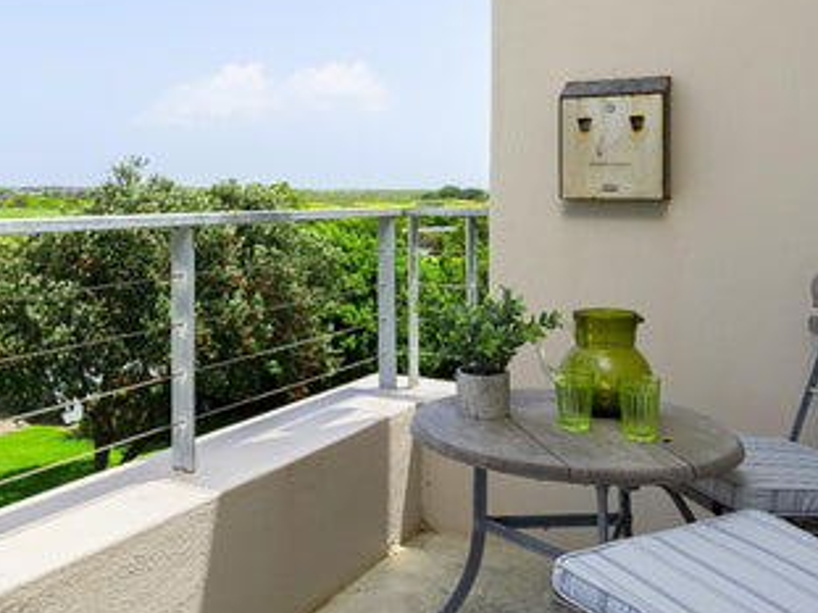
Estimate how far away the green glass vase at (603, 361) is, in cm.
181.3
